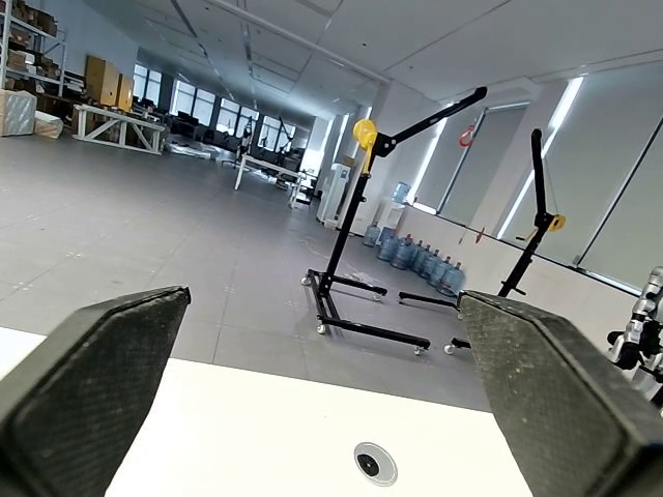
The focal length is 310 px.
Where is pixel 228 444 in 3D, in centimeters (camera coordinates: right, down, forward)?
(-11.4, 19.2, 34.9)

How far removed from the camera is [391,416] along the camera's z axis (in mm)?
481

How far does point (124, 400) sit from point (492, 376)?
8.6 centimetres

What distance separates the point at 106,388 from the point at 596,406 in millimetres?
88

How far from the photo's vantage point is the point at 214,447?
13.43 inches

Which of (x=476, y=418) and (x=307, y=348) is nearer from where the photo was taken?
(x=476, y=418)

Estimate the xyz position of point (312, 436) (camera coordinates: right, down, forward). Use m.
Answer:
(-0.024, 0.209, 0.398)

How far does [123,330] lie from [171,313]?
0.02 metres

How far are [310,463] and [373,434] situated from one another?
0.360 feet

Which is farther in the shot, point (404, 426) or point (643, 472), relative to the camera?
point (404, 426)

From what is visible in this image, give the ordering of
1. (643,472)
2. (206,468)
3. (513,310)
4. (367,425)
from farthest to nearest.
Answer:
(367,425) > (206,468) > (513,310) > (643,472)

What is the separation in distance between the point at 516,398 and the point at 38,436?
0.288 ft

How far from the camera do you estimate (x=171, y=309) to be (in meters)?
0.09

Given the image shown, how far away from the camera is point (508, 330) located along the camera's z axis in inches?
2.93

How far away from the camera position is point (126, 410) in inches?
2.68

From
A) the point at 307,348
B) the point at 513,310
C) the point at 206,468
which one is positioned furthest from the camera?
the point at 307,348

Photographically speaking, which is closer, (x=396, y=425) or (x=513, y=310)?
(x=513, y=310)

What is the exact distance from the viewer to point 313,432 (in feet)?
1.32

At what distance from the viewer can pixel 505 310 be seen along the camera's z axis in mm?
76

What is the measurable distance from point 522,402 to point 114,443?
0.09 meters

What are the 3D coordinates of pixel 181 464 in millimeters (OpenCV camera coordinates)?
(-148, 192, 313)

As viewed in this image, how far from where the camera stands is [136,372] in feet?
0.23

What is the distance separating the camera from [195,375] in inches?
16.70
